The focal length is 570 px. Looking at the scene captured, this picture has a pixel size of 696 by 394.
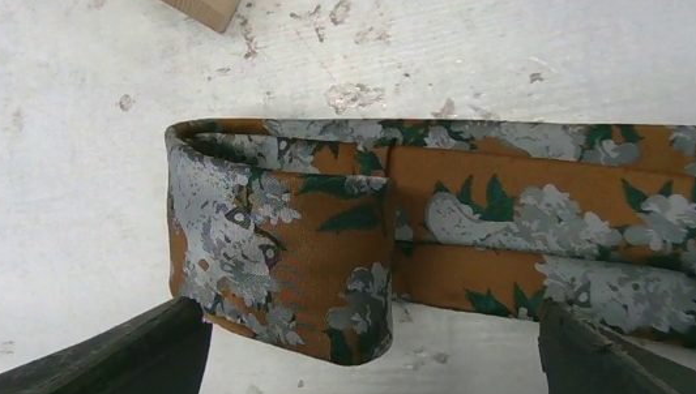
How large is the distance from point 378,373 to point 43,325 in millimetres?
157

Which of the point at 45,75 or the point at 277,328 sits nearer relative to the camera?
the point at 277,328

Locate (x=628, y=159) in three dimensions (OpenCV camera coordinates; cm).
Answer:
(9.1, -1.2, 17.7)

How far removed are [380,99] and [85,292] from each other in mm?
154

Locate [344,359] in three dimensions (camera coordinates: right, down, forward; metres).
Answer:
(-0.001, 0.045, 0.155)

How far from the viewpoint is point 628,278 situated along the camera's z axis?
0.564 feet

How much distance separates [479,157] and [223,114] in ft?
0.344

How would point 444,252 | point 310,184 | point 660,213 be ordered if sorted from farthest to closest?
point 444,252 > point 660,213 > point 310,184

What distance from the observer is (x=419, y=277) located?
0.637ft

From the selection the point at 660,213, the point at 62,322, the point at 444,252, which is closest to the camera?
the point at 660,213

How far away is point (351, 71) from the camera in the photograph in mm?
215

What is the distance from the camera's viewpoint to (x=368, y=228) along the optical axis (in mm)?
151

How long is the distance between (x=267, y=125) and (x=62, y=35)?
0.114 metres

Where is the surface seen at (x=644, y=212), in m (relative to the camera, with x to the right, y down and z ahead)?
(0.092, 0.004, 0.169)

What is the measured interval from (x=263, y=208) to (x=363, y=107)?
0.078 m

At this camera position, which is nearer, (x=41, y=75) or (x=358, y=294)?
(x=358, y=294)

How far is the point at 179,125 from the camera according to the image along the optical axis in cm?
20.6

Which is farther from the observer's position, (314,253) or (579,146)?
(579,146)

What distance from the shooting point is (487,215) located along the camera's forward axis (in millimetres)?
184

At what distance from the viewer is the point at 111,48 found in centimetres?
25.2

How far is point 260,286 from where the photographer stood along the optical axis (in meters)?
0.159

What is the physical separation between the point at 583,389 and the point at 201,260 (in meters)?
0.114

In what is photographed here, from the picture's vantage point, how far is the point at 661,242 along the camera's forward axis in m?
0.165
